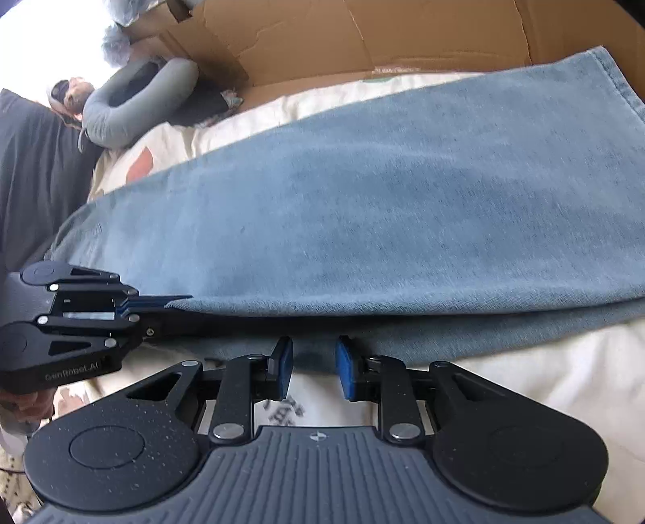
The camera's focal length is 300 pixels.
Tell me the distance from the camera to the jeans at (363, 210). [centimeters] Digits only.
20.0
Tell me the distance from the camera to the grey neck pillow at (133, 109). [centimeters] Digits only.
41.6
Tell me the distance from the camera to the surface at (206, 124). [centimeters] Digits only.
46.4
Tell me the distance from the camera to the surface at (212, 138). [centimeters] Digits only.
40.4
Tell me the distance from the camera to the surface at (411, 84). [centimeters] Digits only.
25.0
